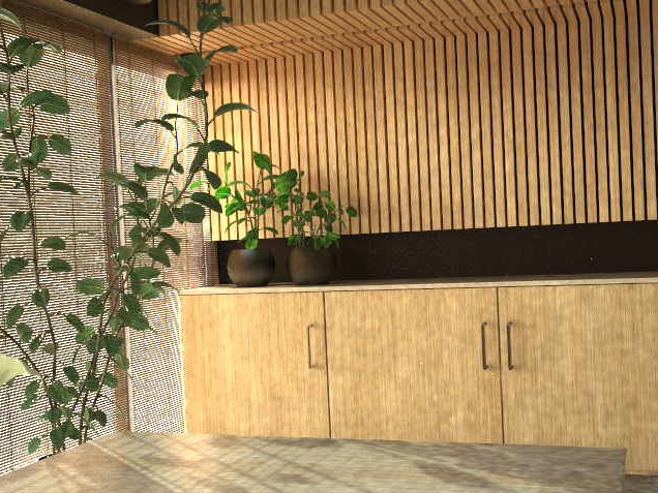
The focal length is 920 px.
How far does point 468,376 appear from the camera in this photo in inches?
245

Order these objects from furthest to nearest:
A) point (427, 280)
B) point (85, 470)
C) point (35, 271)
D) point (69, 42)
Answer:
point (427, 280)
point (69, 42)
point (35, 271)
point (85, 470)

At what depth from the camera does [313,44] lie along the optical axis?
687 centimetres

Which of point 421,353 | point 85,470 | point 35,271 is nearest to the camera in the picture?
point 85,470

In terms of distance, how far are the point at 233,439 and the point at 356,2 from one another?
140 inches

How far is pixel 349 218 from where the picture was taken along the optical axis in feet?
23.4

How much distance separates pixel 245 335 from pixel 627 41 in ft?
11.4

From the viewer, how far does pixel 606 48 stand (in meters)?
6.47

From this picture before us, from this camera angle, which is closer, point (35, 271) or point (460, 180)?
point (35, 271)

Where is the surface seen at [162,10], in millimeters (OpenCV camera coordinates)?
(-1145, -1624, 6341)

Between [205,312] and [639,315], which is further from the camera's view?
[205,312]

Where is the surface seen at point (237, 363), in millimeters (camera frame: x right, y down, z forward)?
(-681, 870, 6802)

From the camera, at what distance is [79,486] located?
104 inches

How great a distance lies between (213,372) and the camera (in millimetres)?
6869

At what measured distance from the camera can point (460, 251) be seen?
23.1 feet

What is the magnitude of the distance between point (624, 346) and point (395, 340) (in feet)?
4.96

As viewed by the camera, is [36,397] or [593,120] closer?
[36,397]

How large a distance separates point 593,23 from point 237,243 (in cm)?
326

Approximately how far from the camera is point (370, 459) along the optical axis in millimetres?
2807

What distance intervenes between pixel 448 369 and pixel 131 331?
2199 millimetres

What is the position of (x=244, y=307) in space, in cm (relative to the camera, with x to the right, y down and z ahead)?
(-62, 45, 677)

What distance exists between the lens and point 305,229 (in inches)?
285

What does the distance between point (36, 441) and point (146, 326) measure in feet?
2.89
